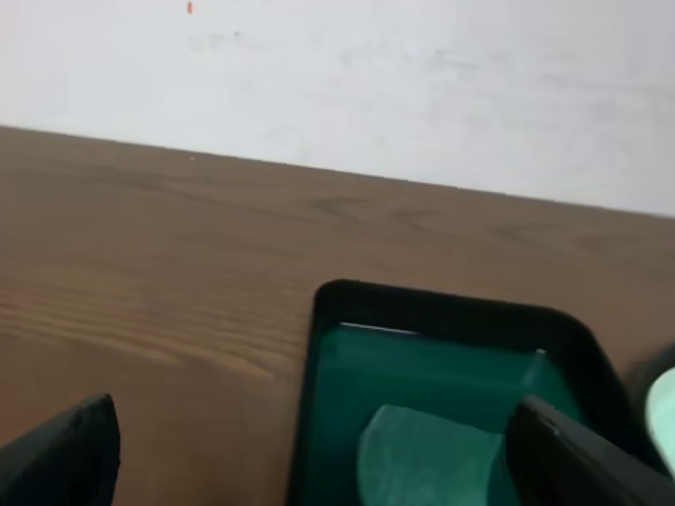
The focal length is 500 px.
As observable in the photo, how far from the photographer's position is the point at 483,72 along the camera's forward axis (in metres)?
0.53

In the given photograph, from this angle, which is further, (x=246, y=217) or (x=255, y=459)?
(x=246, y=217)

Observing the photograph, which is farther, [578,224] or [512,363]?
[578,224]

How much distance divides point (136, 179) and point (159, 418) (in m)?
0.33

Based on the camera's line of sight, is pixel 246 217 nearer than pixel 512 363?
No

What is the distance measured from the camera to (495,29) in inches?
20.09

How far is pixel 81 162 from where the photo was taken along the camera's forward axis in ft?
1.79

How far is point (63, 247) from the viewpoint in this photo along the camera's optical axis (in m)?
0.41

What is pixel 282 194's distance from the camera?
53.7cm

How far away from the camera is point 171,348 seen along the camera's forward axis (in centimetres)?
32.8

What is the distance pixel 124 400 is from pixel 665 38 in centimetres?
58.9

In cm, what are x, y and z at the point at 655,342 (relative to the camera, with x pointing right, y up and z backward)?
(25.1, -7.0, -40.0)

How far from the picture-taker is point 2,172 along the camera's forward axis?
1.667 ft

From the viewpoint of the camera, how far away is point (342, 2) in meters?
0.51

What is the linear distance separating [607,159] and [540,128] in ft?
0.29

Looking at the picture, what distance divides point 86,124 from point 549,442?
647 millimetres

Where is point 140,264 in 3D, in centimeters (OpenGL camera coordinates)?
(-16.3, -0.9, -40.1)
